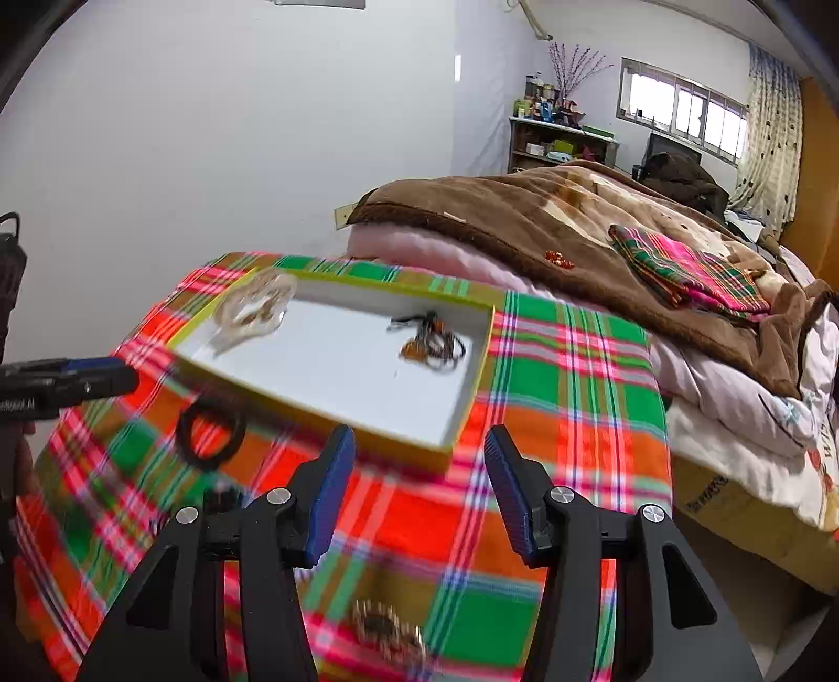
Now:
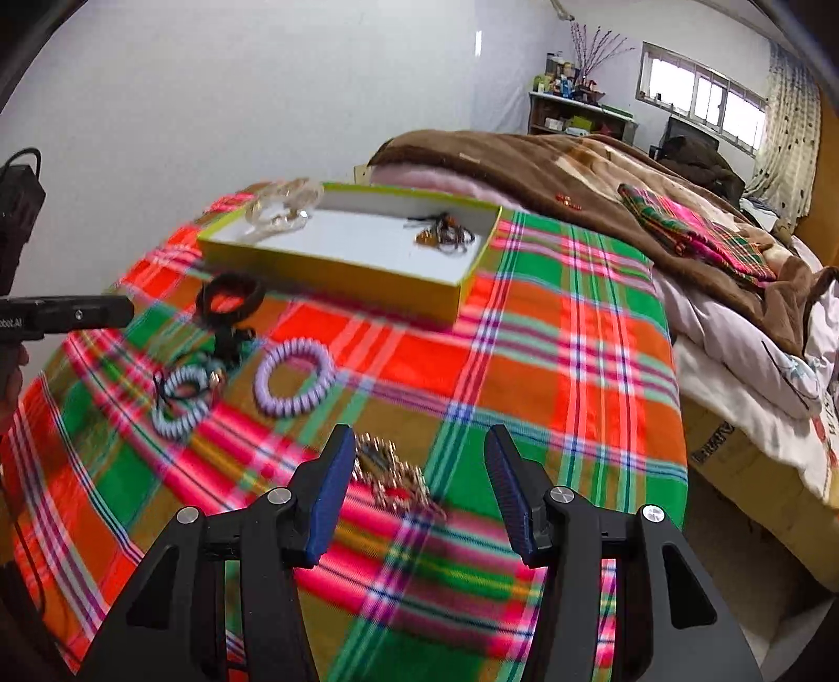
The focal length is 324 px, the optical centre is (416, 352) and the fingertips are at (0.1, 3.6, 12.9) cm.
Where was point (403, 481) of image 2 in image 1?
[405, 642]
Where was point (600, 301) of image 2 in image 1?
[598, 415]
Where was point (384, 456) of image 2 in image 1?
[386, 622]
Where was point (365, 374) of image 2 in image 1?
[360, 538]
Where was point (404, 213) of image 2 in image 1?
[387, 309]
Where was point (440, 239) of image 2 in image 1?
[427, 351]
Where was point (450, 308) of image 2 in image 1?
[442, 463]
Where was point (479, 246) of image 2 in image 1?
[469, 357]
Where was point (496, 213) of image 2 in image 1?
[488, 312]
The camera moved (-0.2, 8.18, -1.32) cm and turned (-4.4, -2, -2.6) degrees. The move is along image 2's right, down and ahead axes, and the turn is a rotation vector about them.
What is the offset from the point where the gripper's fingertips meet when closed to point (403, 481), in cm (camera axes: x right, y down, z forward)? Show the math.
In image 1: (405, 642)
Lens distortion: too large to triangulate
Estimated depth: about 14.4 cm
Right of the camera: about -0.6 cm
Down from the camera: about 6.1 cm
Offset = (right, down, depth) - fingertips = (-0.6, 6.1, 14.4) - (0.1, 3.6, 12.9) = (-0.7, 2.5, 1.5) cm
Would the fingertips close on that exact spot? no
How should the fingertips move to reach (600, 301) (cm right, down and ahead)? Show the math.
In image 1: (598, 415)
Lens distortion: too large to triangulate
Estimated depth: about 23.6 cm
Right of the camera: about 15.3 cm
Down from the camera: about -4.2 cm
Offset = (right, down, depth) - fingertips = (15.3, -4.2, 23.6) - (0.1, 3.6, 12.9) = (15.2, -7.8, 10.7) cm
Would the fingertips close on that exact spot? no
